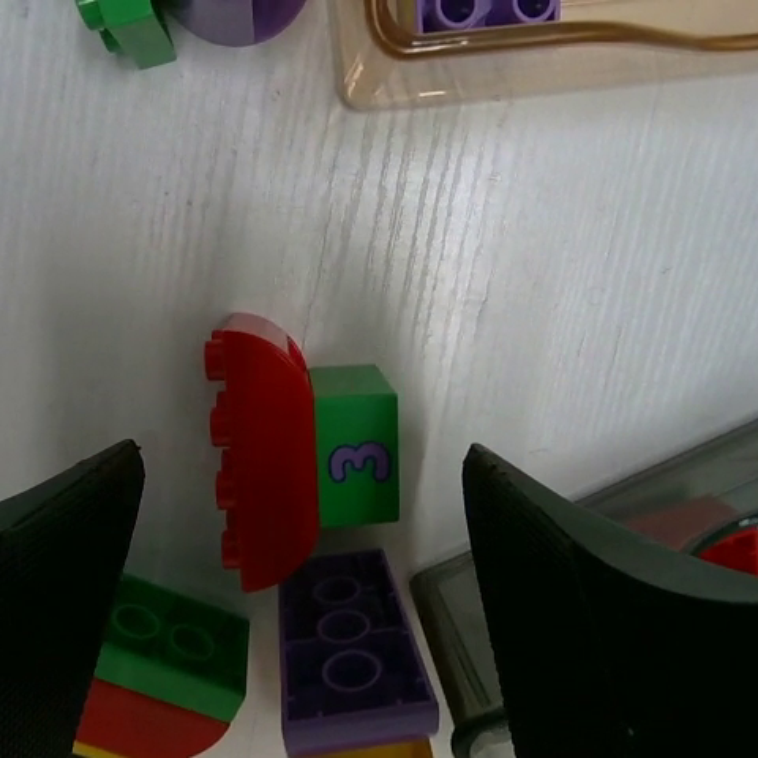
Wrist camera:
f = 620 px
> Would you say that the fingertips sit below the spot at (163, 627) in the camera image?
no
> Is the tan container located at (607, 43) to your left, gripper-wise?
no
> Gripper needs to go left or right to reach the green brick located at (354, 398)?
right
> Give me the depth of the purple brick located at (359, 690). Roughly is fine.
about 13 cm
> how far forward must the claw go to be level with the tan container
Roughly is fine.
about 8 cm
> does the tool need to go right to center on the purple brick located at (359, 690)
yes
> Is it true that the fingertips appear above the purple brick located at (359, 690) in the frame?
yes
